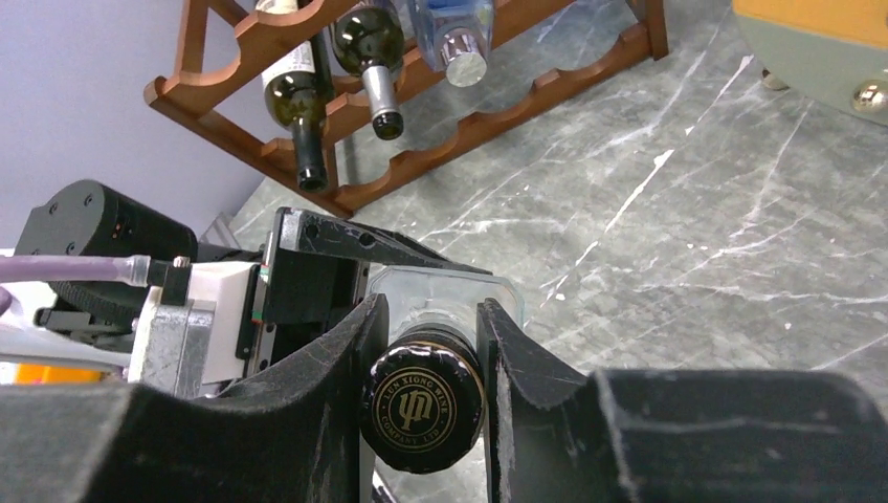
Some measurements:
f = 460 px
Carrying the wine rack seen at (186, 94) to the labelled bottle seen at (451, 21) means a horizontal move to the right in the frame.
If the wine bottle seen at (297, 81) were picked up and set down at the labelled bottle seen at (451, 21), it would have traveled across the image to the right.
